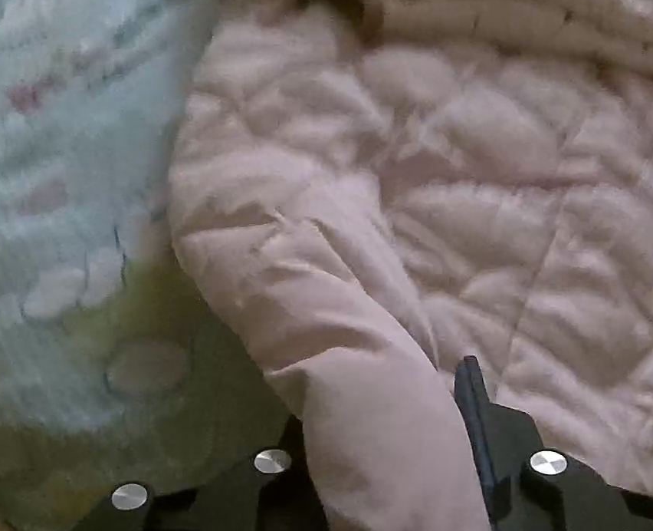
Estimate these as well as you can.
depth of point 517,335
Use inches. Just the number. 6.5
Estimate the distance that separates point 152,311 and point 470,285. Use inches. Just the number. 5.0
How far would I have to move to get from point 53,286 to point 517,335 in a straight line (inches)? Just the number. 7.5
